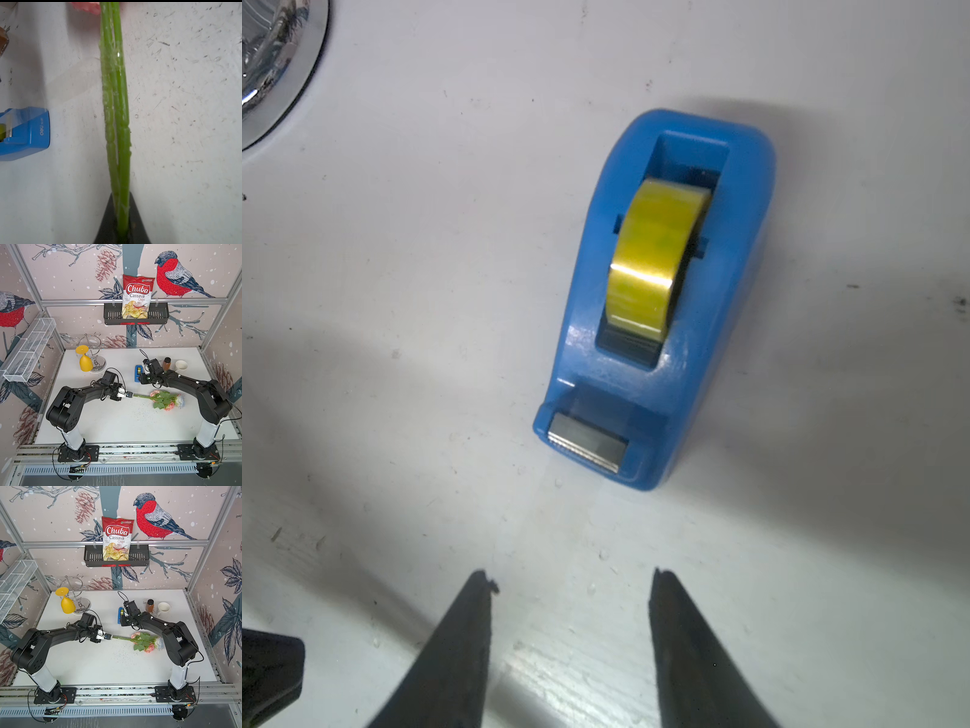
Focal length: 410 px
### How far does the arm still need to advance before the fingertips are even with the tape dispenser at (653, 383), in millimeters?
56 mm

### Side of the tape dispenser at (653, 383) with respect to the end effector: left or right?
right

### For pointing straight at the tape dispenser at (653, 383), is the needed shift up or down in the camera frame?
up

